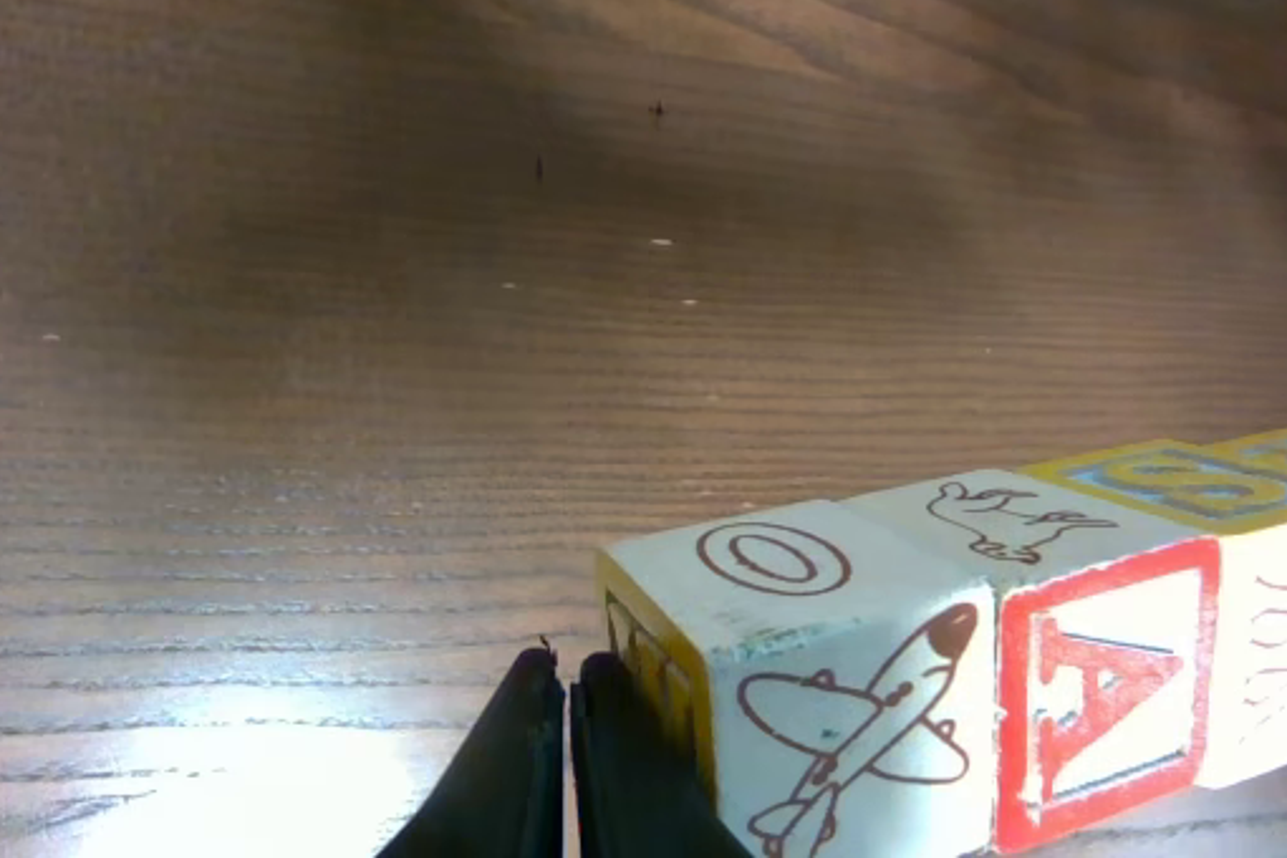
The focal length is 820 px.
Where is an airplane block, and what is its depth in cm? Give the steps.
Location: (801, 632)
Endpoints: (642, 680), (993, 680)
Size in pixels = 993 − 642 = 351 px
Actual size ≈ 3.6 cm
Distance from the camera = focal length × actual size ÷ size in pixels = 820 × 3.6 ÷ 351 = 8.4 cm
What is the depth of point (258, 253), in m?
0.185
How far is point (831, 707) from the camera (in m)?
0.078
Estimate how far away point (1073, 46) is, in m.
0.275
